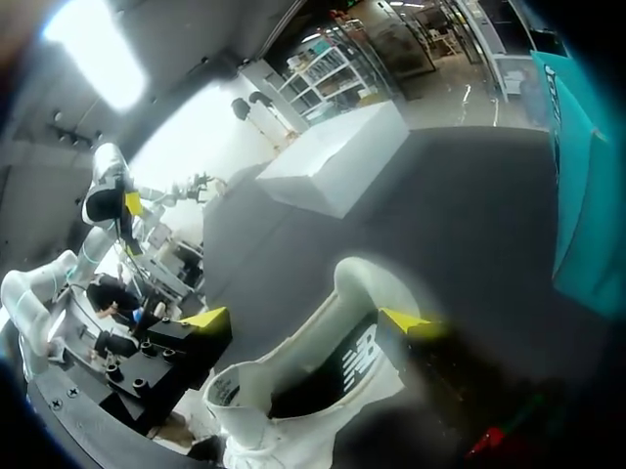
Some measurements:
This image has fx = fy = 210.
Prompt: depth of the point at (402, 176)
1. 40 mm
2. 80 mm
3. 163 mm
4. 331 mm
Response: 4

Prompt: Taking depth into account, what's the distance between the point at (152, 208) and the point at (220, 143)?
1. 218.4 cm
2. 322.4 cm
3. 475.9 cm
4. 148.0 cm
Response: 2

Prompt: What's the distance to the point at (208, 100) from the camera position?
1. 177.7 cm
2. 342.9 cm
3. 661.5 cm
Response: 2

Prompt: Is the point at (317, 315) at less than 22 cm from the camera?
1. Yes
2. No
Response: 1

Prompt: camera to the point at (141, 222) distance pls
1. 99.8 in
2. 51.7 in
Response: 2

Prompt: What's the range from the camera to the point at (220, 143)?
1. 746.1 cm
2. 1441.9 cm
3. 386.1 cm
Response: 3

